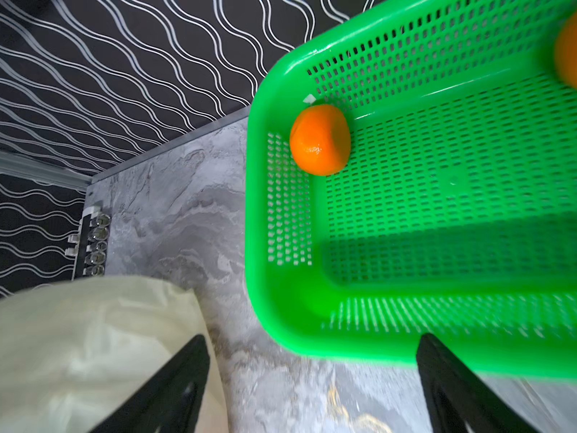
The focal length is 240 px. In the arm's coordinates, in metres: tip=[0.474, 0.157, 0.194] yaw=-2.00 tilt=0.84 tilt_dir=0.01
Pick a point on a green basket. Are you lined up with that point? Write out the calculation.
Green basket: pixel (264, 187)
Where the gripper would land, going straight down: (377, 317)
Error right in the image ~ -0.100 m
Error up in the image ~ 0.110 m
Image right, in the arm's axes = (cos(yaw), sin(yaw)) = (cos(-2.00), sin(-2.00)) = (-0.416, -0.909)
Image up, in the arm's axes = (-sin(yaw), cos(yaw)) = (0.909, -0.416)
Move = error right * image right + error up * image up = -0.100 * (-0.416, -0.909) + 0.110 * (0.909, -0.416) = (0.142, 0.045) m
New position = tip + move = (0.474, 0.157) + (0.142, 0.045) = (0.616, 0.202) m
Length of the move = sqrt(0.142**2 + 0.045**2) = 0.149 m
Lined up (within 0.02 m)? 0.149 >= 0.02, so no
